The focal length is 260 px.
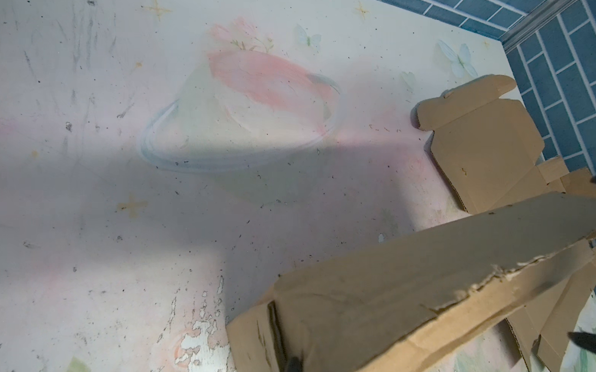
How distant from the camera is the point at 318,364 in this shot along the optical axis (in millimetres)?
76

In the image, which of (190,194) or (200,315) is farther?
(190,194)

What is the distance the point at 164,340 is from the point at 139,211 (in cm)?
11.1

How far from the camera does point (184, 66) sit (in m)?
0.310

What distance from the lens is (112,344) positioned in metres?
0.197

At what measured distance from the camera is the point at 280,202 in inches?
11.74

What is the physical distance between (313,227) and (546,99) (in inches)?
29.59

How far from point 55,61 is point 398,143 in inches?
16.46

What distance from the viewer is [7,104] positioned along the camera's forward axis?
9.10 inches

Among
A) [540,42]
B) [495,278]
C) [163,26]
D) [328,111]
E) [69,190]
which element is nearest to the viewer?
[495,278]

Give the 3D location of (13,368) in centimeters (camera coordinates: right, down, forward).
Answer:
(-20.6, 12.3, 17.2)

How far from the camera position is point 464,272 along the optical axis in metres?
0.109

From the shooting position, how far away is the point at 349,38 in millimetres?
446

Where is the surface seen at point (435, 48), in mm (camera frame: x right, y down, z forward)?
(279, -255, 551)

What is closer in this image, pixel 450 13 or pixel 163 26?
pixel 163 26

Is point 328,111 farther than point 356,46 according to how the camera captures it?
No

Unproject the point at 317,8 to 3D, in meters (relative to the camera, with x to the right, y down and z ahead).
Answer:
(0.032, -0.257, 0.439)

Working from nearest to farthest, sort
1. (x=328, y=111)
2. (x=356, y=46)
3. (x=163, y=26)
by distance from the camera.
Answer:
1. (x=163, y=26)
2. (x=328, y=111)
3. (x=356, y=46)

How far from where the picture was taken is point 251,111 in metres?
0.325

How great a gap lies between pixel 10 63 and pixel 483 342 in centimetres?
62.5

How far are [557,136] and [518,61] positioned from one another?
0.218 meters

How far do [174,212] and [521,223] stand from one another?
0.926 feet

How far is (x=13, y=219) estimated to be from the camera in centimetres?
20.4
